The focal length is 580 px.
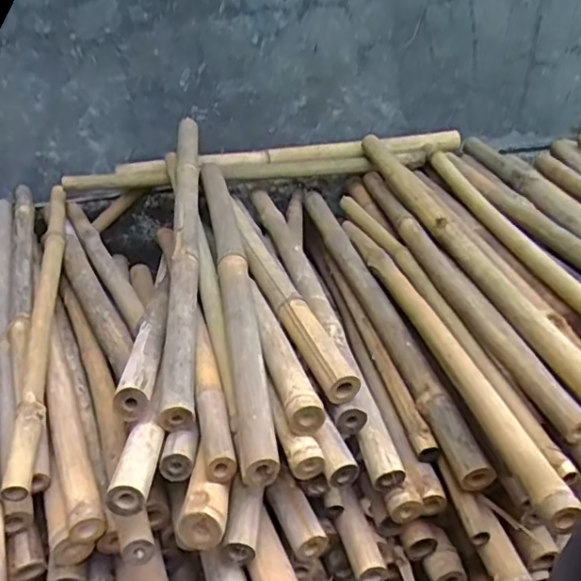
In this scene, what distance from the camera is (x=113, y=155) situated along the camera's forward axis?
1017 millimetres

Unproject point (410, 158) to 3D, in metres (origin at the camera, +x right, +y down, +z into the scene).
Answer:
(0.206, -0.227, 1.005)

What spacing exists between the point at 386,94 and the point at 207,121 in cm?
31.2

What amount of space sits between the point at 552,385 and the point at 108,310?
1.758 ft

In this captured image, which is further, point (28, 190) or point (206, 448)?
point (28, 190)

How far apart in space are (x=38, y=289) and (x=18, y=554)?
0.331m

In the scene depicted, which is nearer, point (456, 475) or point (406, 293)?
point (456, 475)

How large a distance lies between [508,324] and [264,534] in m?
0.367

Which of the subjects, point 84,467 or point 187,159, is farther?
point 187,159

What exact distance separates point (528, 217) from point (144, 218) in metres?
0.641

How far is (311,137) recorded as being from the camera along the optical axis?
3.371 feet

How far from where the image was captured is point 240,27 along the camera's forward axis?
36.65 inches

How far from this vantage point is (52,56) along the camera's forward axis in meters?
0.920

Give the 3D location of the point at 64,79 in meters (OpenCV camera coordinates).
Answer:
(-0.364, -0.339, 0.939)

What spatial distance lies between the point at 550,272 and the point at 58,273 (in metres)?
0.659

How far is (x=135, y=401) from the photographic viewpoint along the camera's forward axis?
0.544m

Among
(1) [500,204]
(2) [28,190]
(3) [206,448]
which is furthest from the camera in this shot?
(2) [28,190]

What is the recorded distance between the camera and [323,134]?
3.403 feet

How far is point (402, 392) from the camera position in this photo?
0.712 meters

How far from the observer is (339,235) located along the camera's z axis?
37.02 inches

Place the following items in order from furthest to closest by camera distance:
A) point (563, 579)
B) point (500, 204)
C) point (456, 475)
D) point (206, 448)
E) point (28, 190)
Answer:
point (28, 190) → point (500, 204) → point (456, 475) → point (206, 448) → point (563, 579)

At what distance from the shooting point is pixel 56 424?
62.2 cm

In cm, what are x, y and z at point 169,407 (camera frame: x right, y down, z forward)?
(-11.5, 11.0, 55.1)
